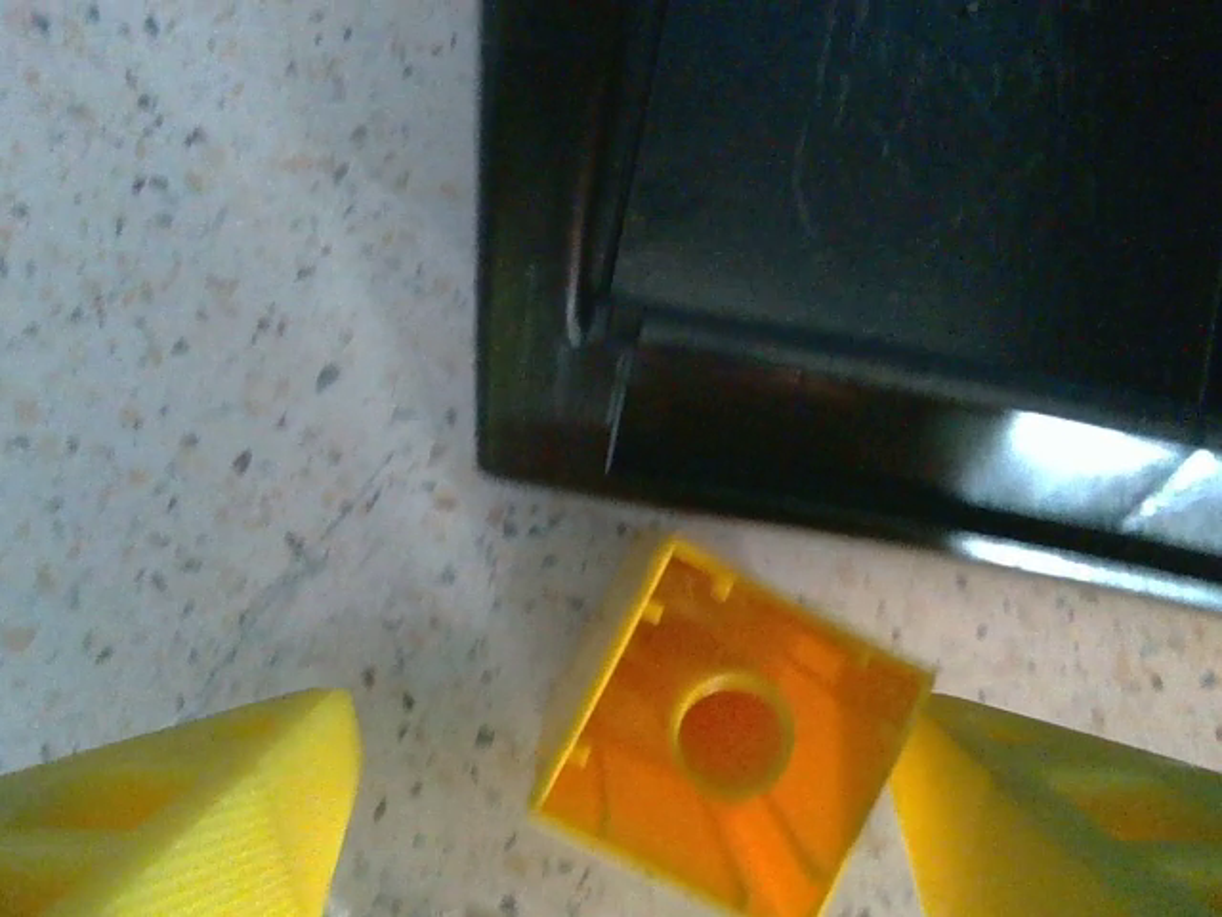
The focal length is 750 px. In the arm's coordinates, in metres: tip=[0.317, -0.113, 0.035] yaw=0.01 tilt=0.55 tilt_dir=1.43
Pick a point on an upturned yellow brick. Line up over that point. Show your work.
Upturned yellow brick: at (726, 755)
Spot straight below the gripper: (620, 730)
Offset right in the image ≈ 0.010 m
Offset up in the image ≈ 0.001 m
Image right, in the arm's axes = (cos(yaw), sin(yaw)) = (cos(0.01), sin(0.01)) = (1.000, 0.010)
Image up, in the arm's axes = (-sin(yaw), cos(yaw)) = (-0.010, 1.000)
Move = offset right × image right + offset up × image up = 0.010 × (1.000, 0.010) + 0.001 × (-0.010, 1.000) = (0.010, 0.001) m
Target = tip + move = (0.317, -0.113) + (0.010, 0.001) = (0.327, -0.112) m
Length of the move = √(0.010² + 0.001²) = 0.010 m
Lined up already (within 0.02 m)? 0.010 < 0.02, so yes
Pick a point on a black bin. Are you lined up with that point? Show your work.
Black bin: at (860, 230)
Spot straight below the gripper: (620, 730)
Offset right in the image ≈ 0.041 m
Offset up in the image ≈ 0.072 m
Image right, in the arm's axes = (cos(yaw), sin(yaw)) = (cos(0.01), sin(0.01)) = (1.000, 0.010)
Image up, in the arm's axes = (-sin(yaw), cos(yaw)) = (-0.010, 1.000)
Move = offset right × image right + offset up × image up = 0.041 × (1.000, 0.010) + 0.072 × (-0.010, 1.000) = (0.040, 0.072) m
Target = tip + move = (0.317, -0.113) + (0.040, 0.072) = (0.357, -0.041) m
Length of the move = √(0.040² + 0.072²) = 0.082 m
Lined up (within 0.02 m)? 0.082 ≥ 0.02, so no
